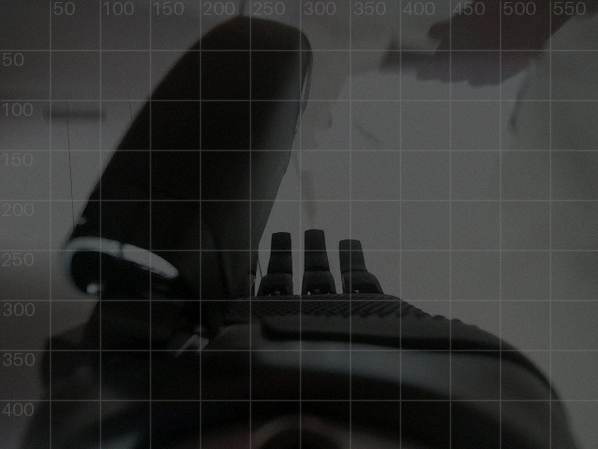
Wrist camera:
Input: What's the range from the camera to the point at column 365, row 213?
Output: Looking through the camera, the point at column 365, row 213 is about 402 mm away.
